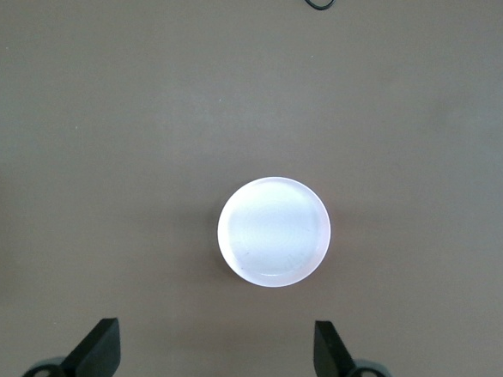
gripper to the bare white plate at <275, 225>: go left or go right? right
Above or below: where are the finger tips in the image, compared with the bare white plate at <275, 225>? below
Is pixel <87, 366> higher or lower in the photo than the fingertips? lower
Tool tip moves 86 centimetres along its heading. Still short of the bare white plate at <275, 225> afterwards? no
